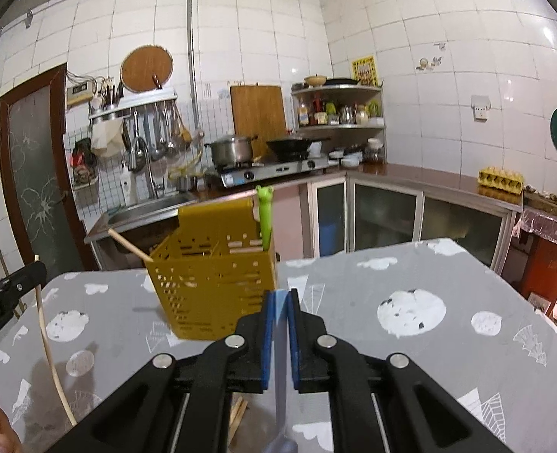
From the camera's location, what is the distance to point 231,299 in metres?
0.26

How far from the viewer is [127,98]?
111.4cm

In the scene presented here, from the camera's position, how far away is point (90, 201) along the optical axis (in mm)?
1182

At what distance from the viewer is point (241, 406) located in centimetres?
18.9

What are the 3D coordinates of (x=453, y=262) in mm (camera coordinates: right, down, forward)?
(352, 68, 375)

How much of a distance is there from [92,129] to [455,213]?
2035 mm

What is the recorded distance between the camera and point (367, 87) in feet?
5.02

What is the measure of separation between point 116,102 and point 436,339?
175.1 centimetres

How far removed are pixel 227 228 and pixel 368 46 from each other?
212.1 centimetres

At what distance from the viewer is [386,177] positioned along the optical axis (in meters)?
1.23

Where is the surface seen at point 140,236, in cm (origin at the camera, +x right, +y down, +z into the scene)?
(-66.0, 4.1, 99.2)

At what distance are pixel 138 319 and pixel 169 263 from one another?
17.4cm

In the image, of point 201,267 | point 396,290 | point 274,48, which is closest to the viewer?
point 201,267

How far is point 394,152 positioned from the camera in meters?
1.69

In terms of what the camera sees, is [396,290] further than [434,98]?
No

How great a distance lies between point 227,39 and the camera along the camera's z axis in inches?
53.26

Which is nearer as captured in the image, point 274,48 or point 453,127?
point 453,127

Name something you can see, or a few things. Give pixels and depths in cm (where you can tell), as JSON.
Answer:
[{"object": "pale blue spoon", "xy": [280, 431]}, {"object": "leaning chopstick", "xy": [130, 245], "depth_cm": 23.2}]
